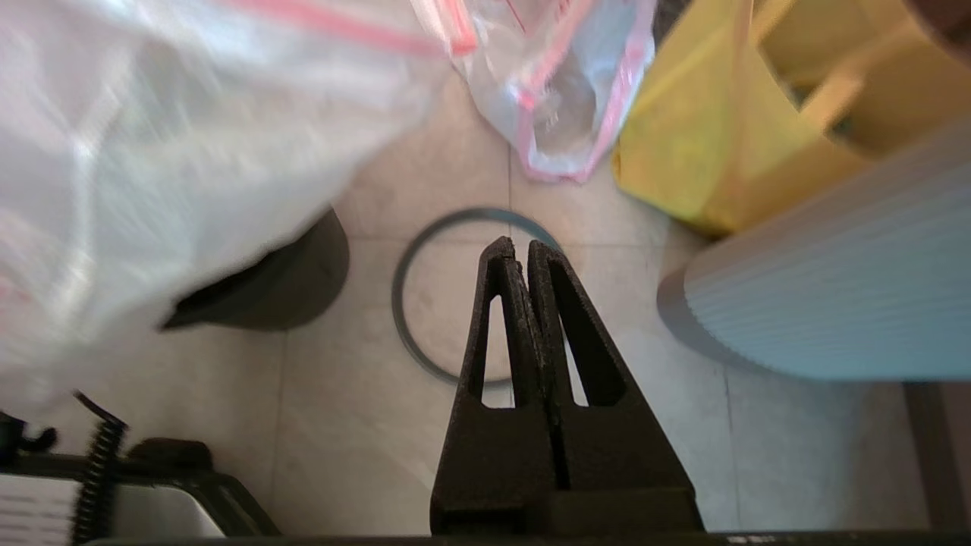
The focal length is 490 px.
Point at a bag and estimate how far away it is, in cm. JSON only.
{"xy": [557, 105], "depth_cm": 65.3}
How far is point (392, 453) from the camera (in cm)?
63.5
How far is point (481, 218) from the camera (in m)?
0.702
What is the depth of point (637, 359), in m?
0.690
